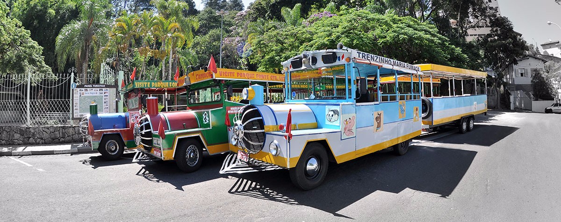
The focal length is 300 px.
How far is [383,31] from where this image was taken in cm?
1530

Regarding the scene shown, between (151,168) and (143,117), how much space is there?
4.35ft

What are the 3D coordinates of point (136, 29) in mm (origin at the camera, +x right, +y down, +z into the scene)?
(-10015, -5681, 20625)

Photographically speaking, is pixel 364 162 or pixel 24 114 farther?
pixel 24 114

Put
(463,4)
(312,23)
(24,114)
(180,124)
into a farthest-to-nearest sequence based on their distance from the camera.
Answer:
(463,4) > (312,23) > (24,114) > (180,124)

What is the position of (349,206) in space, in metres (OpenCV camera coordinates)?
(1.05, 1.46, 4.54)

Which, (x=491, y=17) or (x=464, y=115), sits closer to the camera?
(x=464, y=115)

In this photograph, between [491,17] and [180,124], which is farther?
[491,17]

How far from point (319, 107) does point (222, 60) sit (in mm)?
34610

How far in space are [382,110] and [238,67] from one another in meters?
32.3

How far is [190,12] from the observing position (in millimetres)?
54906

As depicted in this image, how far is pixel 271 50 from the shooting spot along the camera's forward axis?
17641mm

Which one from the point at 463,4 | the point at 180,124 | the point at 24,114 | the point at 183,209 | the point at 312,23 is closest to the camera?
the point at 183,209

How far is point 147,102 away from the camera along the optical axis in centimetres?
672

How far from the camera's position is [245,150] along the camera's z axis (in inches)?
215

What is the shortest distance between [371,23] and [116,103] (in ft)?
40.8

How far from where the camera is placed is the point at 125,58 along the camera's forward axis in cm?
2303

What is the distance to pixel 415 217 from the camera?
4.15m

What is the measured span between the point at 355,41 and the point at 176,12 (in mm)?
14796

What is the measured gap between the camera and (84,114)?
1125 centimetres

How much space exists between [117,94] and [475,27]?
34.3 m

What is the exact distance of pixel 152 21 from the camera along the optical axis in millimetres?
20484

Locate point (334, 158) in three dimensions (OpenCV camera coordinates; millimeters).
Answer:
(1000, 876, 5453)
